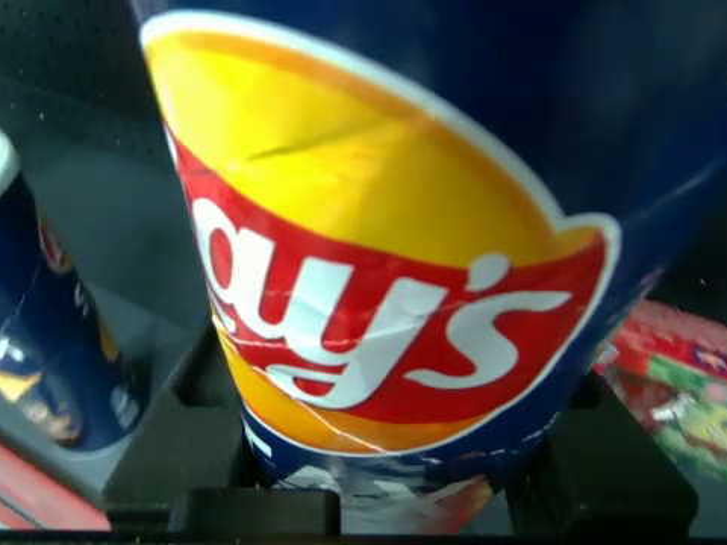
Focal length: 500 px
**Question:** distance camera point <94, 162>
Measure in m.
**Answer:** roughly 0.564 metres

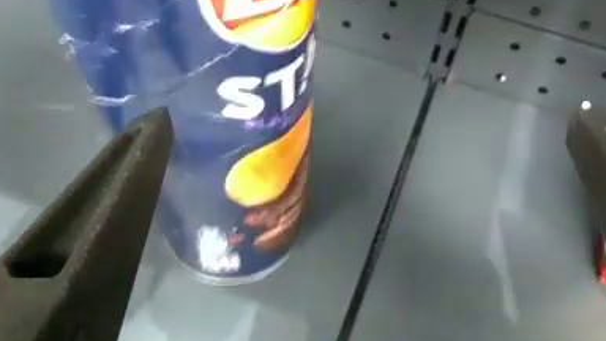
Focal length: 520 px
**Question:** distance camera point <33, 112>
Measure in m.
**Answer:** roughly 0.298 metres

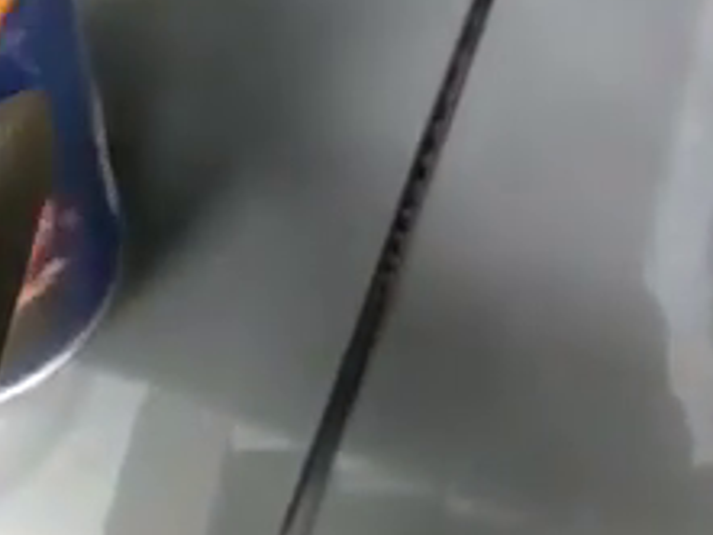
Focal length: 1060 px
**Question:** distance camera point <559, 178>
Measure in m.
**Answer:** roughly 0.233 metres

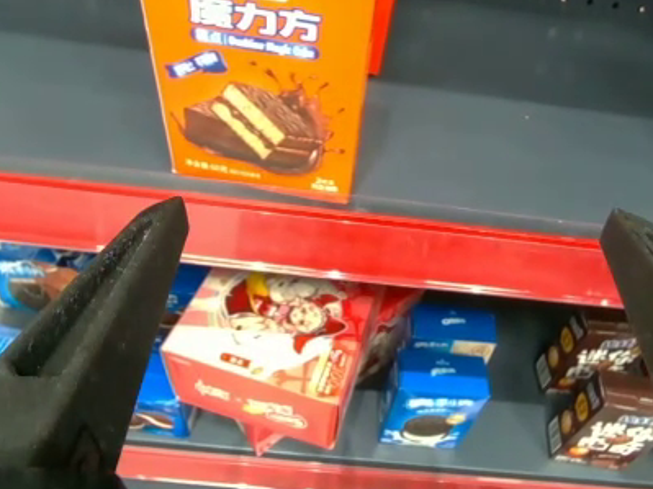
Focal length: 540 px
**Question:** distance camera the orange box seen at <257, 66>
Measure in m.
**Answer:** roughly 0.245 metres

